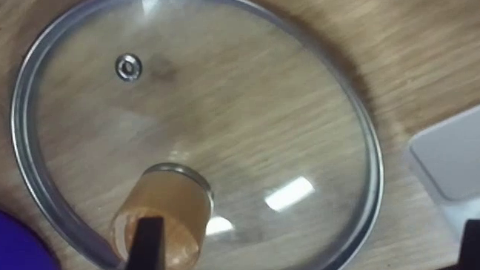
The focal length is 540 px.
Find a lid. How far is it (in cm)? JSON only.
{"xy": [215, 110], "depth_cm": 23.2}
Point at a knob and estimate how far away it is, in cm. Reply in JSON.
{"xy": [178, 198], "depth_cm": 20.8}
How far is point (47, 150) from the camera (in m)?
0.268
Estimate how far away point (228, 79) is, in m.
0.222
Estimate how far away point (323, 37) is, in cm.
20.3
